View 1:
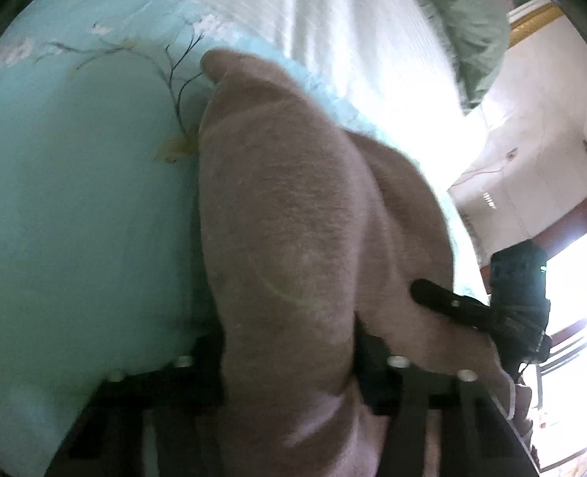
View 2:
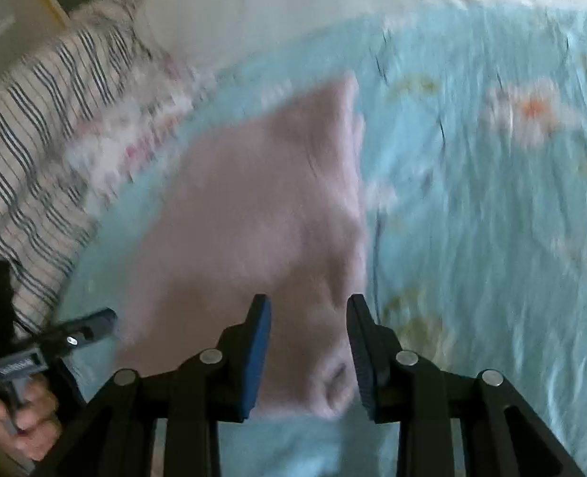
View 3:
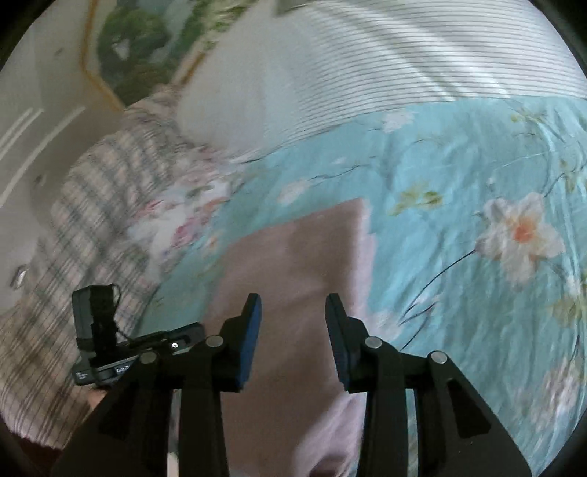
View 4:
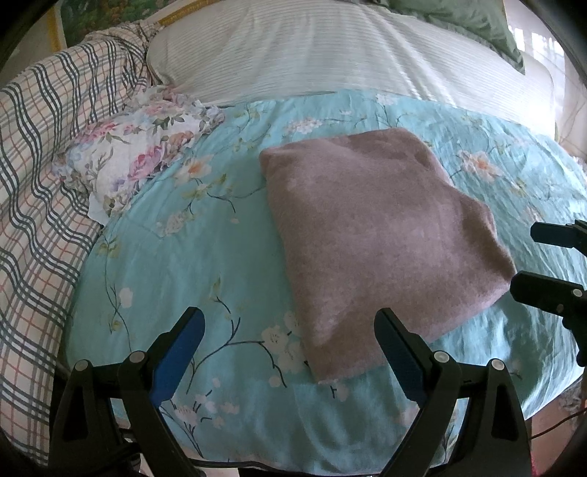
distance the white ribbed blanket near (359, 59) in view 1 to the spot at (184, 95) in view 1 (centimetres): 25
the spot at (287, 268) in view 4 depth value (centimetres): 21
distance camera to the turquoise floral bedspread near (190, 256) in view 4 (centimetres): 26
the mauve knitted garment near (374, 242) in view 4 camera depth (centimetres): 19
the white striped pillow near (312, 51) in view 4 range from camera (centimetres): 41
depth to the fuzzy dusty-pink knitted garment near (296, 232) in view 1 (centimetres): 9
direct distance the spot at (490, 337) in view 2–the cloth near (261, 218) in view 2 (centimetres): 16
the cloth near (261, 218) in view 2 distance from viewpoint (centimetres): 20
